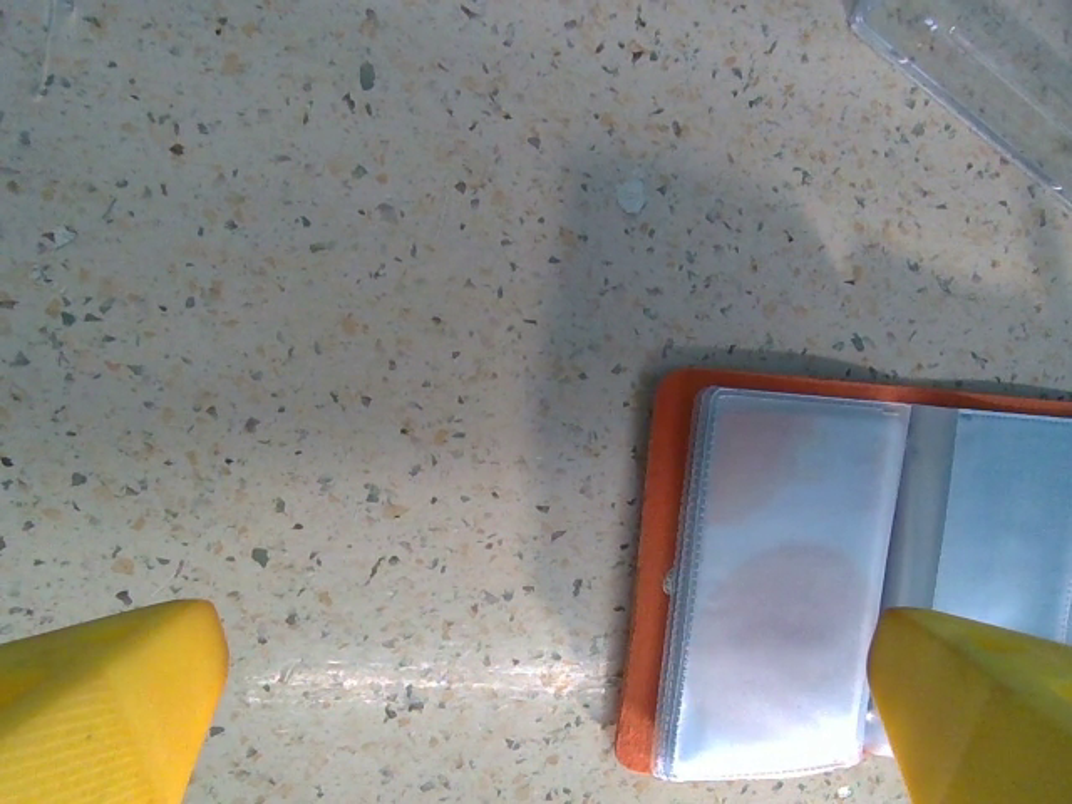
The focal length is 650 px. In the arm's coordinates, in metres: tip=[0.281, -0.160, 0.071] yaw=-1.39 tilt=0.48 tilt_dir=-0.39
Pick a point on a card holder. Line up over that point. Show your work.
Card holder: at (794, 476)
Where the gripper would land: (474, 530)
Gap right in the picture ≈ 0.076 m
Gap up in the picture ≈ 0.011 m
Picture right, in the arm's axes = (cos(yaw), sin(yaw)) = (cos(-1.39), sin(-1.39)) = (0.180, -0.984)
Picture up, in the arm's axes = (-sin(yaw), cos(yaw)) = (0.984, 0.180)
Move = gap right · picture right + gap up · picture up = 0.076 · (0.180, -0.984) + 0.011 · (0.984, 0.180) = (0.025, -0.073) m
Goal = tip + move = (0.281, -0.160) + (0.025, -0.073) = (0.306, -0.233) m
Length of the move = √(0.025² + (-0.073)²) = 0.077 m
Lined up to begin with (within 0.02 m)? 0.077 ≥ 0.02, so no
